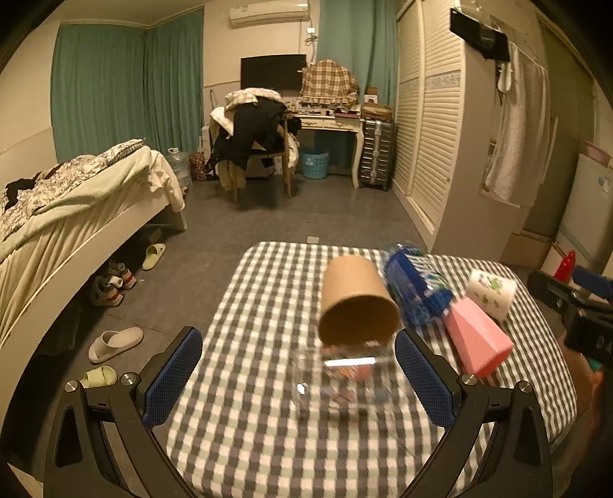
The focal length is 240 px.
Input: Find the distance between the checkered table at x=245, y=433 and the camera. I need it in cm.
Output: Roughly 17.2 cm.
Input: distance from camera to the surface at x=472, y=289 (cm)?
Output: Roughly 28.0 cm.
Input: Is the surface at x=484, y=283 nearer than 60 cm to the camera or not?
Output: yes
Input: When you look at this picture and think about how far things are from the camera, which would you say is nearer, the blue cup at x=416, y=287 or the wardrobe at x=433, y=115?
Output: Looks like the blue cup.
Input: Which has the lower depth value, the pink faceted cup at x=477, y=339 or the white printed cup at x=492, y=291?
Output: The pink faceted cup, by the look of it.
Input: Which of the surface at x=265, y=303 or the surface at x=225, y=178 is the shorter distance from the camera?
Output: That's the surface at x=265, y=303.
